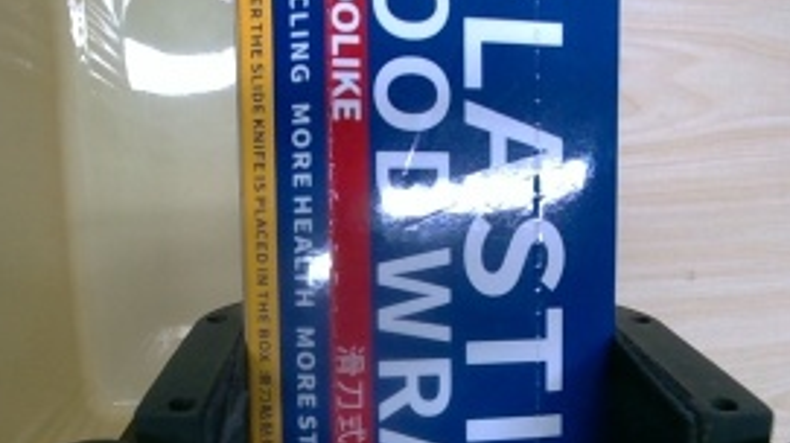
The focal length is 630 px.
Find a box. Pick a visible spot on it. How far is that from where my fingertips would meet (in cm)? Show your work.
Where the fingertips would meet: pixel (416, 345), depth ≈ 11.2 cm
Box: pixel (429, 68), depth ≈ 8.3 cm
Forward = object depth - fingertip depth = 8.3 - 11.2 = -2.9 cm
Right of the fingertips ≈ -0.1 cm
Down from the fingertips ≈ -3.8 cm
Distance = √(forward² + right² + down²) = √((-2.9)² + (-0.1)² + (-3.8)²) = 4.8 cm
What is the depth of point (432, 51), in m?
0.082
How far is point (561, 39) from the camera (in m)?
0.084
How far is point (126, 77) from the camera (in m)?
0.259
